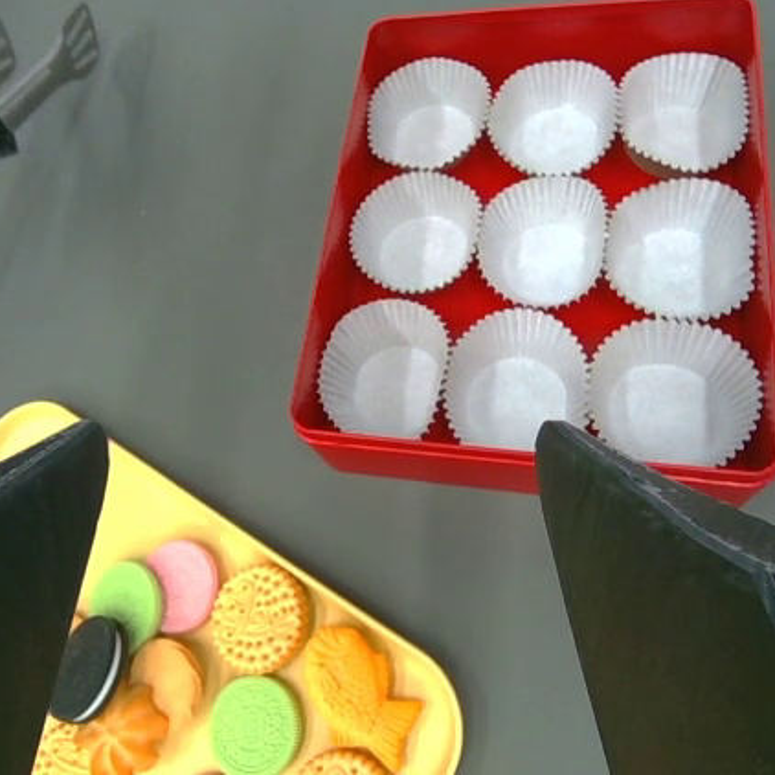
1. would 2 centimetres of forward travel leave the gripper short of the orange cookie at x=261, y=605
yes
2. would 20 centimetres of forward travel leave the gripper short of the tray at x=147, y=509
no
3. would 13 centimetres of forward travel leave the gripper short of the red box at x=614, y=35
yes
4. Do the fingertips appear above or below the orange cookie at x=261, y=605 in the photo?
In the photo, the fingertips are above the orange cookie at x=261, y=605.
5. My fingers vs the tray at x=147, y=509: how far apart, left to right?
Should be 9.7 centimetres to the left.
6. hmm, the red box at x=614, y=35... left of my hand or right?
Hmm, right.
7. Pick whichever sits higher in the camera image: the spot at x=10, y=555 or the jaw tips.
In the camera image, the jaw tips appear higher than the spot at x=10, y=555.
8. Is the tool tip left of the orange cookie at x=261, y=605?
no
